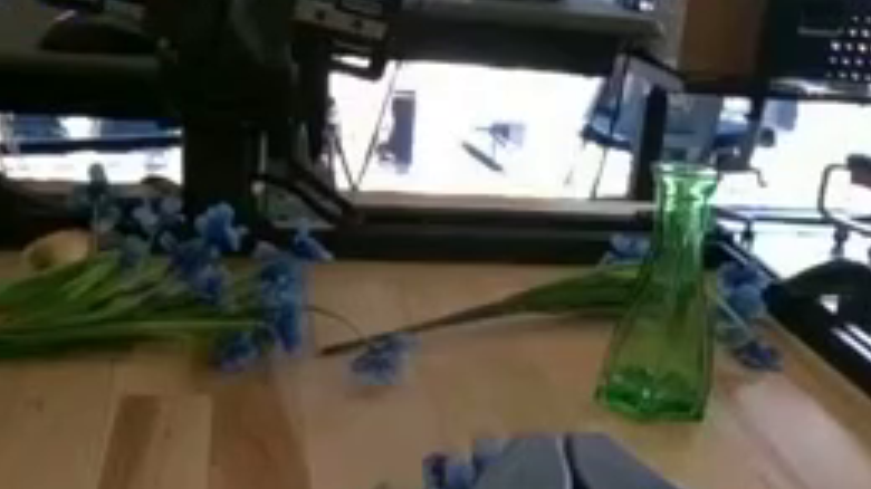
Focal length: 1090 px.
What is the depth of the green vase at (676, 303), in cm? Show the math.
True size ≈ 13.2 cm
Edges: (644, 421), (712, 172)
Size in pixels = √((712 - 644)² + (421 - 172)²) = 258 px
Distance = focal length × true size / size in pixels = 1090 × 13.2 / 258 = 55.8 cm
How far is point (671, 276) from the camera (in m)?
0.561
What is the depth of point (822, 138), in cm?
381.8
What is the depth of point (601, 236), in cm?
81.3
